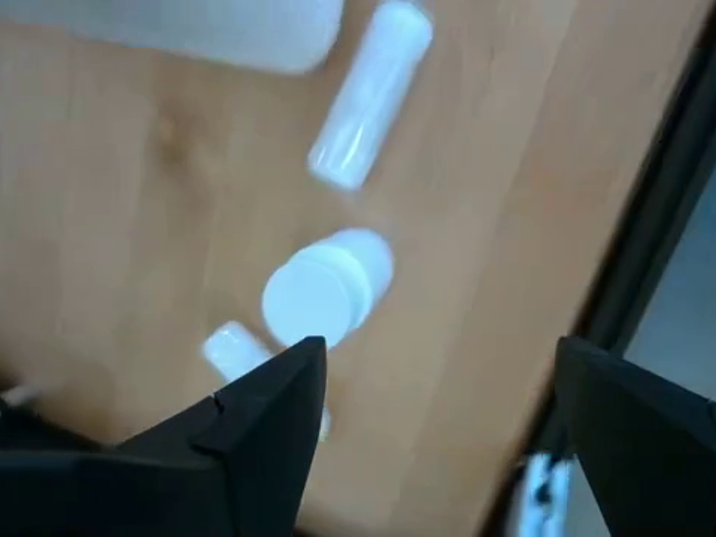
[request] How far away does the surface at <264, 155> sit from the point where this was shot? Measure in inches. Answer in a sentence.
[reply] The estimated depth of the surface at <264, 155> from the camera is 9.6 in.
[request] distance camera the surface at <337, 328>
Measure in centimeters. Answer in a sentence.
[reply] The distance between the lens and the surface at <337, 328> is 17.8 cm.
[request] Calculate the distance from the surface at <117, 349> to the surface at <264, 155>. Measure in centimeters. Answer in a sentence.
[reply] Measured point to point, the surface at <117, 349> and the surface at <264, 155> are 15.5 cm apart.
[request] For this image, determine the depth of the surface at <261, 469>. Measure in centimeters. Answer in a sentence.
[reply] The surface at <261, 469> is at a depth of 7.1 cm.
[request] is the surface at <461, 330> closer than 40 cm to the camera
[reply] yes
